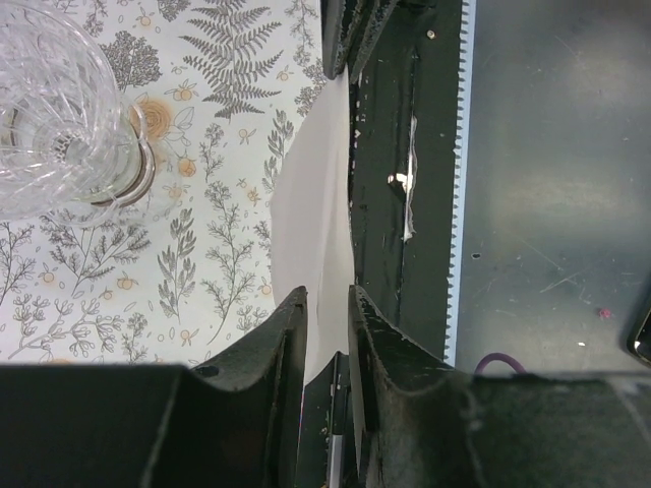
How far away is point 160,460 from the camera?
2.9 cm

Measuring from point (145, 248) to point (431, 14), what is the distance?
0.389 meters

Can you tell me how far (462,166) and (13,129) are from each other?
0.389 m

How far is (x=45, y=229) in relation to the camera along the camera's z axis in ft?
1.209

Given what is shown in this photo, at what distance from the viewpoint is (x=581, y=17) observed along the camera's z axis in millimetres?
469

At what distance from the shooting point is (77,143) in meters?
0.250

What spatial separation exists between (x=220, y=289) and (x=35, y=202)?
0.207 meters

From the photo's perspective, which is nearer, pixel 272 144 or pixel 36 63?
pixel 36 63

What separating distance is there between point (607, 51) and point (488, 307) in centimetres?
34.3

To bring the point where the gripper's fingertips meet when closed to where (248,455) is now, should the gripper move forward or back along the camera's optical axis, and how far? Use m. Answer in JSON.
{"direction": "back", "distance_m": 0.095}

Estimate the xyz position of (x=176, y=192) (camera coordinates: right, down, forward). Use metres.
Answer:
(-0.152, -0.051, 0.389)

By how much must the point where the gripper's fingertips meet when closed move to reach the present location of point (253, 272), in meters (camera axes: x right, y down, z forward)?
(-0.076, 0.008, 0.251)

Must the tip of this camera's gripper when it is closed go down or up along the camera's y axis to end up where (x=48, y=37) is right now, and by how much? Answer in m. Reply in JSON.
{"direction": "up", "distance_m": 0.121}

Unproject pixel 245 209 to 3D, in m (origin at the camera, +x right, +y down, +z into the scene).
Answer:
(-0.086, -0.035, 0.400)

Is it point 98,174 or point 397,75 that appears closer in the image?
point 98,174

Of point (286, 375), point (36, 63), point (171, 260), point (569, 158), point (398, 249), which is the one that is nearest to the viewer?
point (286, 375)

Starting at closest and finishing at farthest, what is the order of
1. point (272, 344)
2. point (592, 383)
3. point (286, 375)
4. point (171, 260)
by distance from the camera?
point (592, 383), point (286, 375), point (272, 344), point (171, 260)

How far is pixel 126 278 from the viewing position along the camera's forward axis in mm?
380

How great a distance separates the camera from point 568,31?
466mm

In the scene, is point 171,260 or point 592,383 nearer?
point 592,383

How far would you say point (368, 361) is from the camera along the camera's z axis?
0.267 feet

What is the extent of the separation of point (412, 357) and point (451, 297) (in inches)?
14.43

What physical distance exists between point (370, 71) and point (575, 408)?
439mm

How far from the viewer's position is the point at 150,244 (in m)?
0.384

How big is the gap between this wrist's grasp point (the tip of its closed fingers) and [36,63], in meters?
0.197

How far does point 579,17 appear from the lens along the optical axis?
469mm

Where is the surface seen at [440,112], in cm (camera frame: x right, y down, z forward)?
(11.9, -14.5, 43.3)
